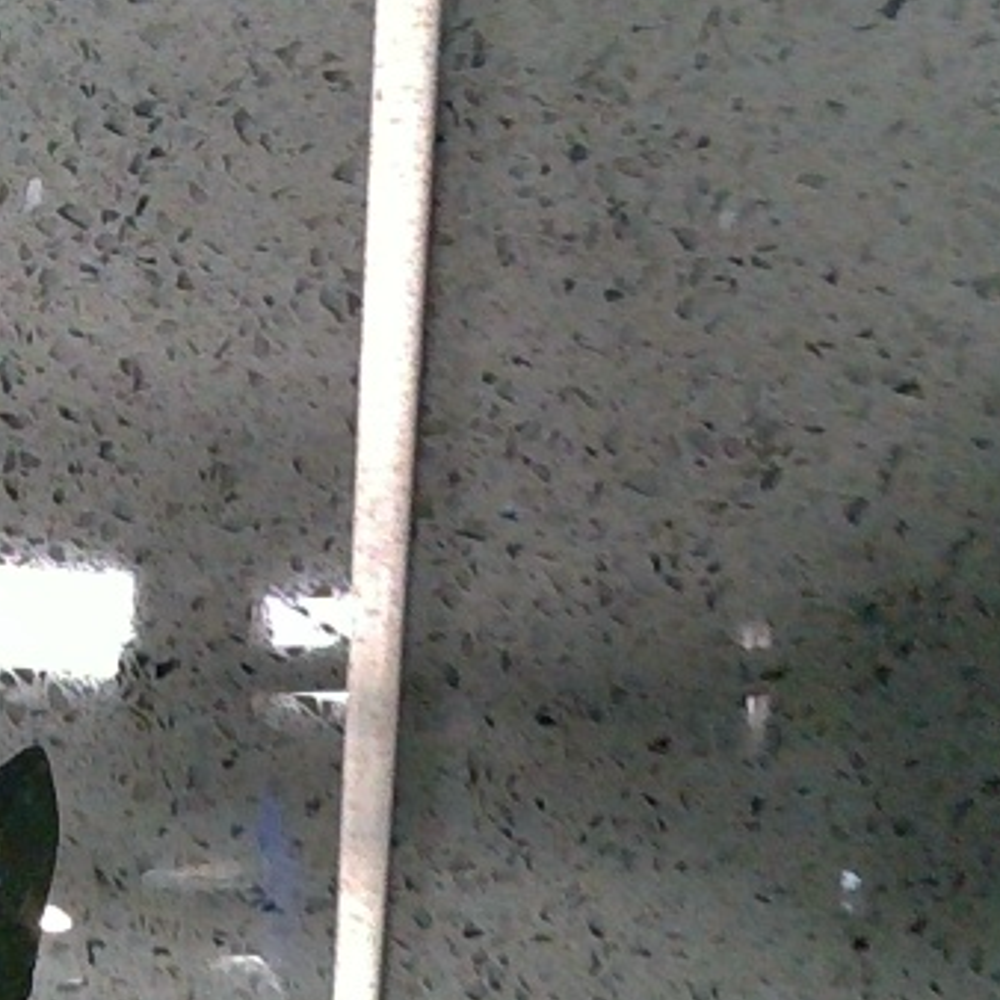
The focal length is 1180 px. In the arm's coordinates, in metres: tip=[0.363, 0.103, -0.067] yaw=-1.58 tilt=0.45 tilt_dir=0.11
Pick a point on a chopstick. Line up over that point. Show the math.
Chopstick: pixel (389, 474)
Where the gripper would land: (508, 687)
Offset right in the image: about -0.014 m
Offset up in the image: about 0.024 m
Image right, in the arm's axes = (cos(yaw), sin(yaw)) = (cos(-1.58), sin(-1.58)) = (-0.009, -1.000)
Image up, in the arm's axes = (-sin(yaw), cos(yaw)) = (1.000, -0.009)
Move = offset right * image right + offset up * image up = -0.014 * (-0.009, -1.000) + 0.024 * (1.000, -0.009) = (0.024, 0.014) m
New position = tip + move = (0.363, 0.103) + (0.024, 0.014) = (0.387, 0.117) m
Length of the move = sqrt(0.024^2 + 0.014^2) = 0.028 m
Lined up to begin with (within 0.02 m)? 0.028 >= 0.02, so no
